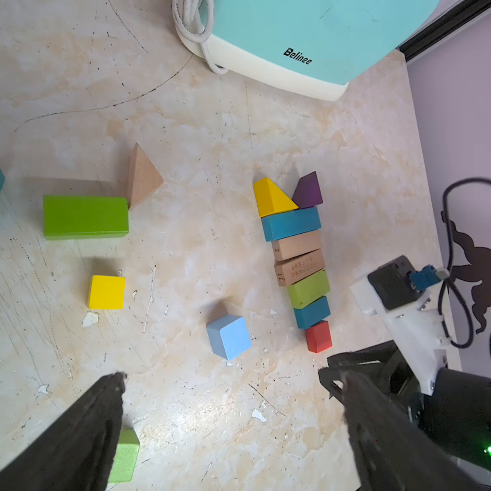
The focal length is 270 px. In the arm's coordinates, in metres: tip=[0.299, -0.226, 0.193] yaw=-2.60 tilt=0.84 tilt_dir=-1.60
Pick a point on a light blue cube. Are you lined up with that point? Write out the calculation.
Light blue cube: pixel (228, 335)
Spot straight below the gripper: (125, 335)
Error right in the image ~ 0.090 m
Error up in the image ~ -0.004 m
Image right, in the arm's axes = (cos(yaw), sin(yaw)) = (cos(-2.60), sin(-2.60)) = (-0.857, -0.516)
Image up, in the arm's axes = (-sin(yaw), cos(yaw)) = (0.516, -0.857)
Move = error right * image right + error up * image up = 0.090 * (-0.857, -0.516) + (-0.004) * (0.516, -0.857) = (-0.079, -0.043) m
Goal = tip + move = (0.299, -0.226) + (-0.079, -0.043) = (0.220, -0.269) m
Length of the move = sqrt((-0.079)**2 + (-0.043)**2) = 0.090 m
Lined up (within 0.02 m)? 0.090 >= 0.02, so no
